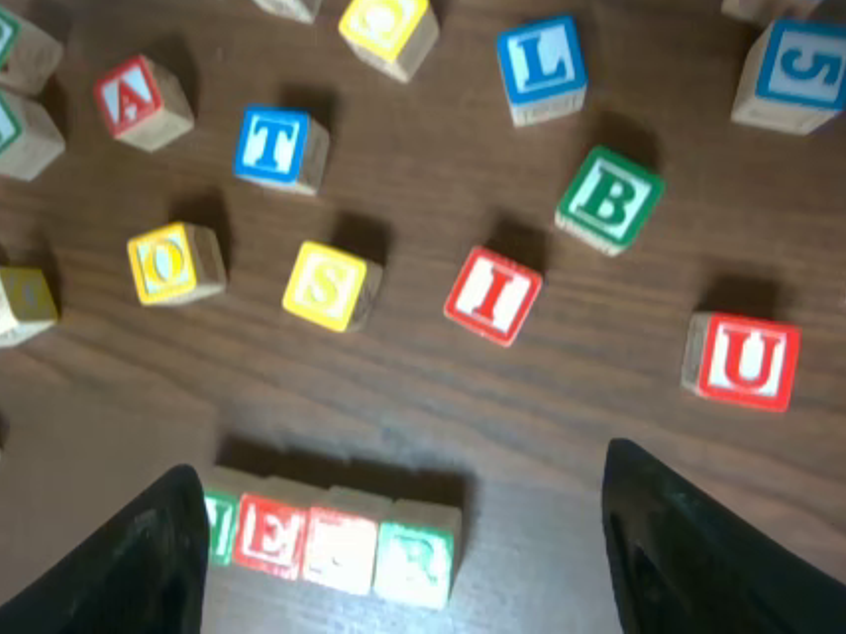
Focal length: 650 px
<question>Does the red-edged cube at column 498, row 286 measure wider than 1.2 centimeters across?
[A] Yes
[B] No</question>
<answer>A</answer>
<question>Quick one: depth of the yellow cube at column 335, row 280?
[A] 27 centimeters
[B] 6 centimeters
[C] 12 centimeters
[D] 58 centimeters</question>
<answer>A</answer>
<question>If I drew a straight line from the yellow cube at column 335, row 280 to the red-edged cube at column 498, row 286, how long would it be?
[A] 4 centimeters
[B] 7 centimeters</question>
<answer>B</answer>
